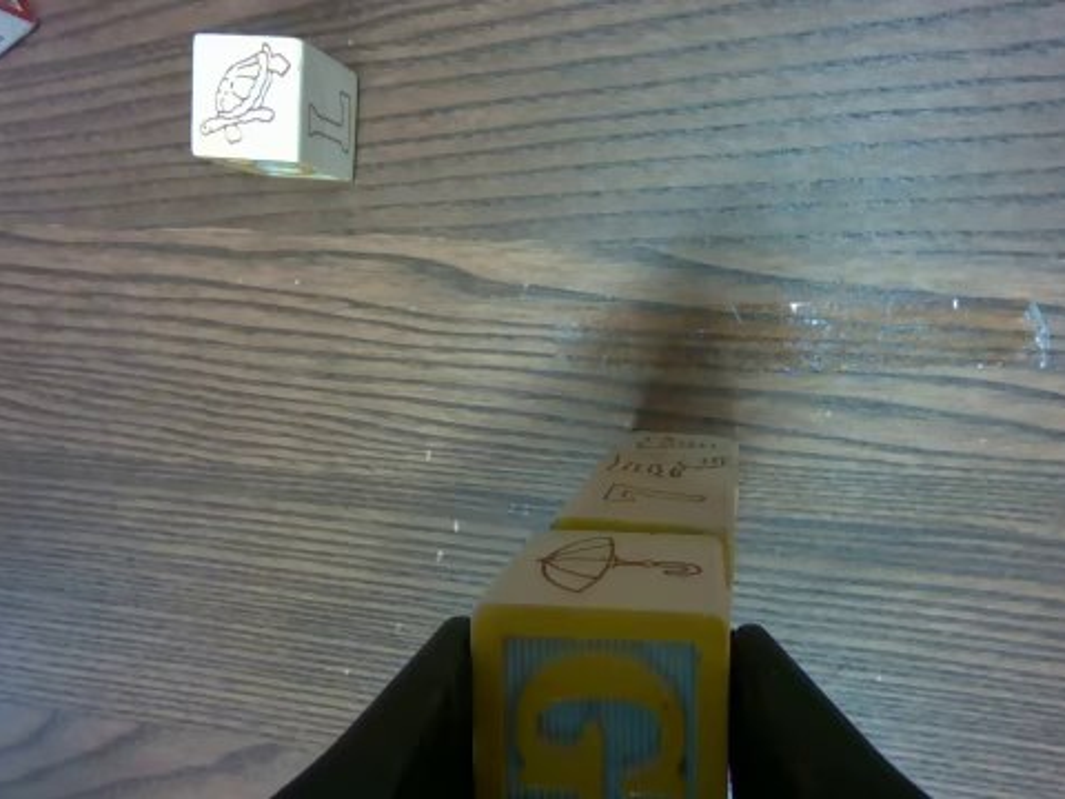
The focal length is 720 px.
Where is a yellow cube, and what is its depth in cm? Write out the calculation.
Position in the image: (600, 644)
Opposite edges: (475, 664), (728, 664)
Apparent size = 728 - 475 = 253 px
Actual size ≈ 2.9 cm
Distance = focal length · actual size / apparent size = 720 · 2.9 / 253 = 8.3 cm
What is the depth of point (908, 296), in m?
0.190
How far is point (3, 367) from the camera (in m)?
0.233
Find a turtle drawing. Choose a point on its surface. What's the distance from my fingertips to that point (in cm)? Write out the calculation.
Where the fingertips would meet: at (624, 661), depth ≈ 9.5 cm
Turtle drawing: at (245, 85), depth ≈ 18.0 cm
Ahead = object depth - fingertip depth = 18.0 - 9.5 = 8.5 cm
Right of the fingertips ≈ -9.6 cm
Down from the fingertips ≈ -11.3 cm
Straight-line distance = √(ahead² + right² + down²) = √(8.5² + (-9.6)² + (-11.3)²) = 17.1 cm
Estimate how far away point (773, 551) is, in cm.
20.3
